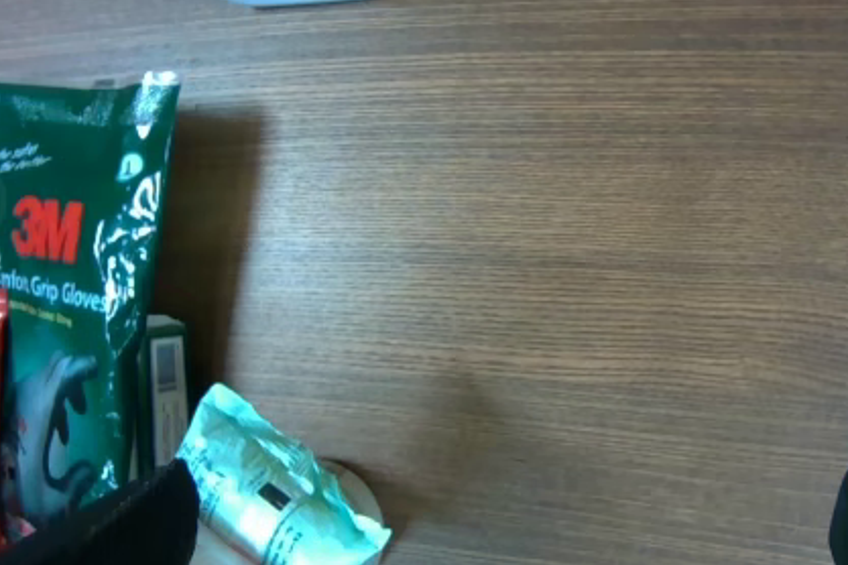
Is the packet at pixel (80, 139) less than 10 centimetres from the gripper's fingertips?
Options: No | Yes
No

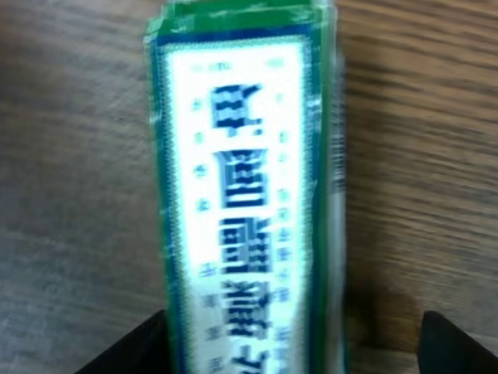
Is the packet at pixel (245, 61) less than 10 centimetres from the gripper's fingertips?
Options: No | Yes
Yes

